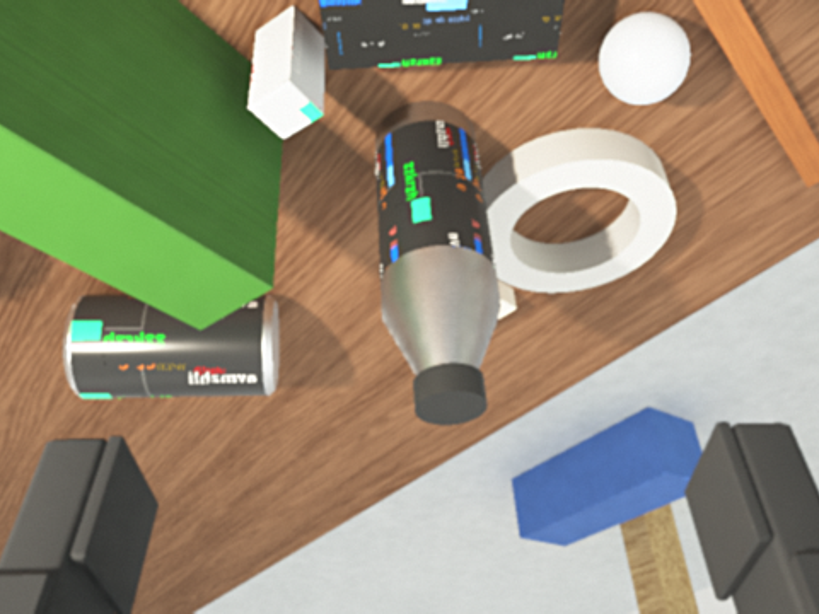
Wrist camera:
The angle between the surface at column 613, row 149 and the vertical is 0 degrees.
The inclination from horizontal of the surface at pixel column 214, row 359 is 42 degrees.
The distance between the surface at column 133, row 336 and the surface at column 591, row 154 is 285 mm.
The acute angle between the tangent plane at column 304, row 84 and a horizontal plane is 89 degrees.
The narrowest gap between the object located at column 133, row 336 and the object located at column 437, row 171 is 121 mm.
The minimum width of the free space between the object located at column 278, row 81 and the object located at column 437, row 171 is 53 mm.
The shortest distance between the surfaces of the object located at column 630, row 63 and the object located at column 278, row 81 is 125 mm.
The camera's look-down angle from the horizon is 35 degrees.
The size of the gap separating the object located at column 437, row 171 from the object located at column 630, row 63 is 70 mm.
